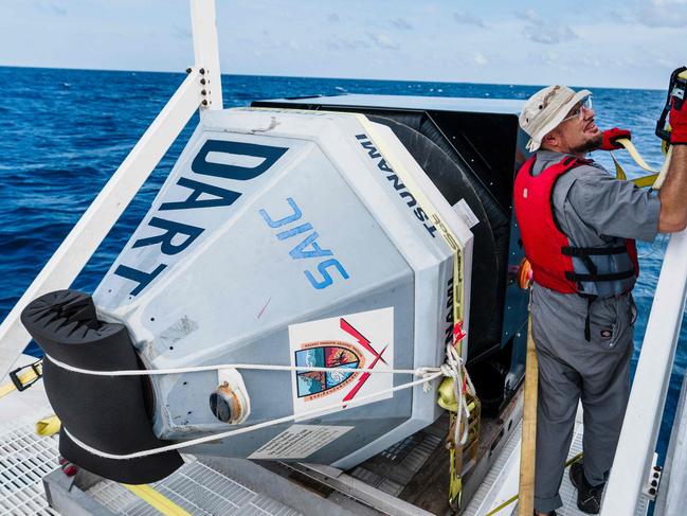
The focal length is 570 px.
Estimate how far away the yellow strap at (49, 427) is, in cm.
214.8
